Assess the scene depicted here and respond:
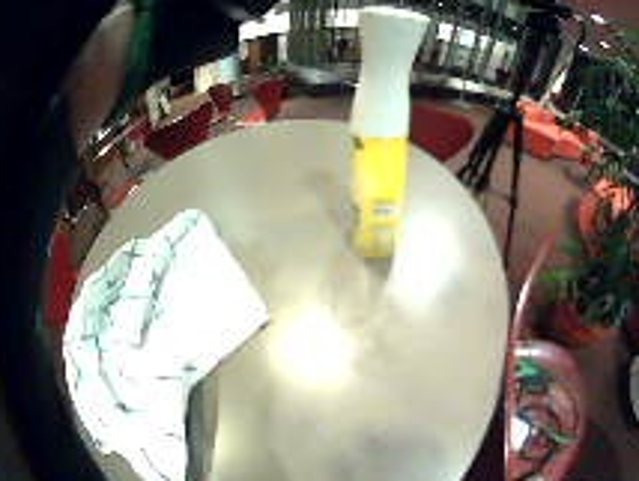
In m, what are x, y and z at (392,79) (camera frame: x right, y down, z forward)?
(0.051, -0.133, 0.155)

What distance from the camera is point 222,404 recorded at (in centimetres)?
20.1

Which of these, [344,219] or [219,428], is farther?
[344,219]

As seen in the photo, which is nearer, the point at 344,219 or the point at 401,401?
the point at 401,401

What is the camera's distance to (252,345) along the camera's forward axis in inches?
9.50

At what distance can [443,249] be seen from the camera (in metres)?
0.281

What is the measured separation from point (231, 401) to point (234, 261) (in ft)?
0.593

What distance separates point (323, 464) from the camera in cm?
15.1

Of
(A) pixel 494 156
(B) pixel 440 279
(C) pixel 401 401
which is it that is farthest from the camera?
(A) pixel 494 156

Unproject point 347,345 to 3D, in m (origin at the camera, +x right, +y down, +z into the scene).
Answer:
(0.027, 0.111, 0.224)

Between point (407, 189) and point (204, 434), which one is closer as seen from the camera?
point (204, 434)

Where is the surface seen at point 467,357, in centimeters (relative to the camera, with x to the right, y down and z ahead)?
(15.5, 12.6, 18.8)

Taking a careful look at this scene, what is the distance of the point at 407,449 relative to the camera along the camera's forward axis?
0.477 ft

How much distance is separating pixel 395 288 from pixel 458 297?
0.263 feet

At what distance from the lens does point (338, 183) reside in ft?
1.301

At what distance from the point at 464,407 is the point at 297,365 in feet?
0.596

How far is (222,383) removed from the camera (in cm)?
21.7

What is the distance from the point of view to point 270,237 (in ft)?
1.111

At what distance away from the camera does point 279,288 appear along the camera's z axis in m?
0.282

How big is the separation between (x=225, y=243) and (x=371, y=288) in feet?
0.760

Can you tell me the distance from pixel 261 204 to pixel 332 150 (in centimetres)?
19.7

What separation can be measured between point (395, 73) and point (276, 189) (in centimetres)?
29.4

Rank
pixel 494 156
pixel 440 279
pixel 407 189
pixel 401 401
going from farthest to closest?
1. pixel 494 156
2. pixel 407 189
3. pixel 440 279
4. pixel 401 401
